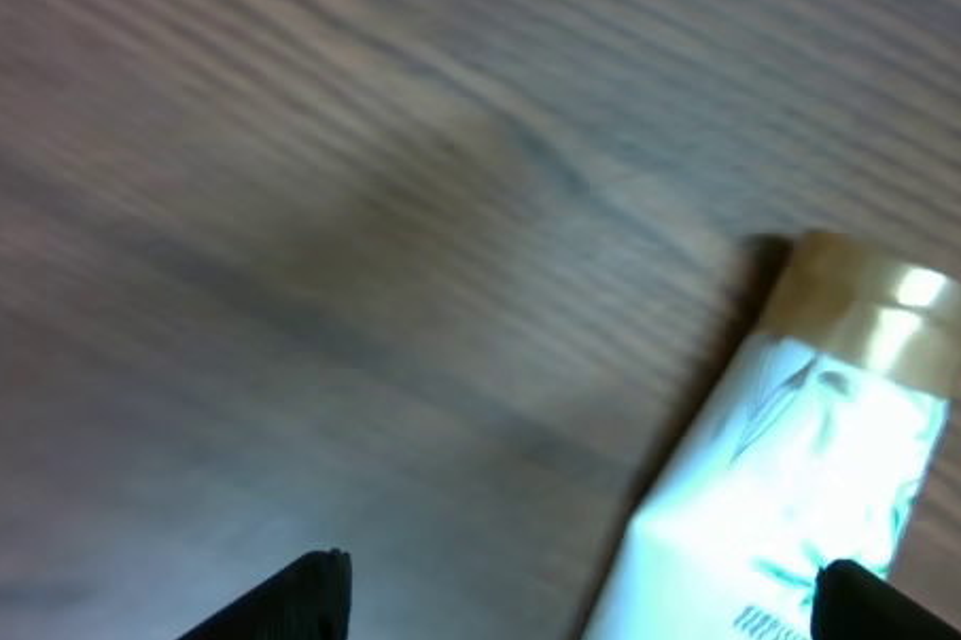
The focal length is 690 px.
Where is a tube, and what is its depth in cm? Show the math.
Pixel: (781, 499)
Edges: (672, 457), (884, 573)
Size in the image = √((884 − 672)² + (573 − 457)²) = 242 px
Real size ≈ 6.1 cm
Depth = focal length × real size / size in the image = 690 × 6.1 / 242 = 17.4 cm
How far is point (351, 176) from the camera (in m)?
0.175
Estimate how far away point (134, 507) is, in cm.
17.7
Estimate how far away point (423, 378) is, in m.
0.184
